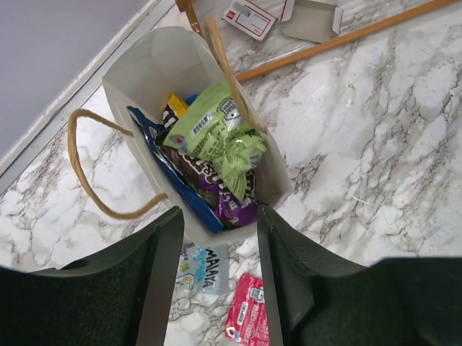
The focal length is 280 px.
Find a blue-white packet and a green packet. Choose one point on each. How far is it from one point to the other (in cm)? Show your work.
Blue-white packet: at (154, 130), depth ≈ 28.7 cm
Green packet: at (211, 132), depth ≈ 24.3 cm
Gap across the image ≈ 6.1 cm
Depth gap = 28.7 − 24.3 = 4.4 cm
Total distance = √(gap across the image² + depth gap²) = √(6.1² + 4.4²) = 7.5 cm
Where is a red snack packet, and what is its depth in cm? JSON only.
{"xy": [246, 324], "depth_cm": 38.0}
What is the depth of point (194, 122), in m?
0.25
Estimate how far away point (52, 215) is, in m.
0.43
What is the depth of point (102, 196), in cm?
42.8
